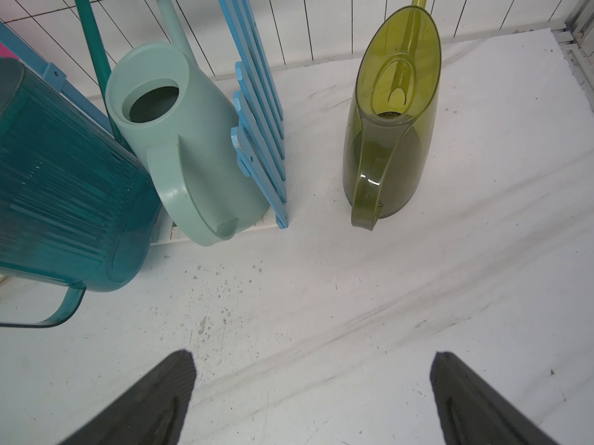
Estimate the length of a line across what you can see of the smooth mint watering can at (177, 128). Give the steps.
True size ≈ 9.9 cm
Endpoints: (135, 154), (227, 99)
Apparent size = √((227 - 135)² + (154 - 99)²) = 107 px
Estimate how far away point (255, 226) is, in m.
0.357
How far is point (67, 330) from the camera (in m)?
0.348
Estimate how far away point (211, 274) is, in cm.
34.7
